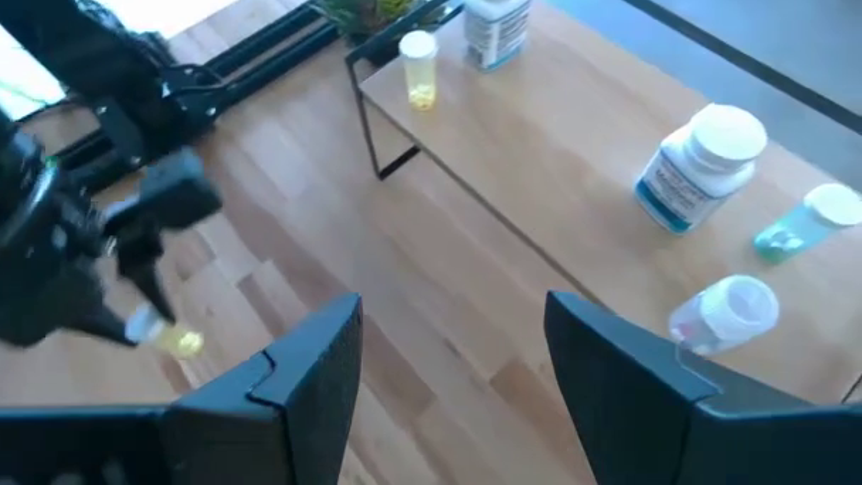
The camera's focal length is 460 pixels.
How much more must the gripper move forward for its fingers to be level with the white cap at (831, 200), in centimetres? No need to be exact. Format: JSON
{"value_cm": 15}

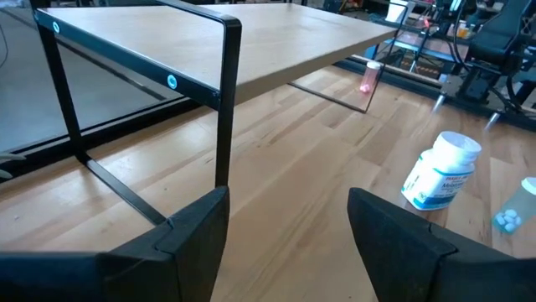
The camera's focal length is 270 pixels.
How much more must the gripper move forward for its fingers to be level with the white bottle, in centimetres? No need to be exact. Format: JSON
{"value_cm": 15}

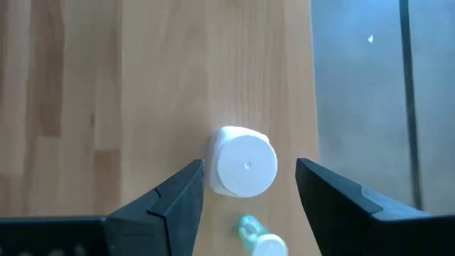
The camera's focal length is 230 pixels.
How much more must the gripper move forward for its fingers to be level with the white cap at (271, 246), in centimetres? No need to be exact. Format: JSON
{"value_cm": 3}

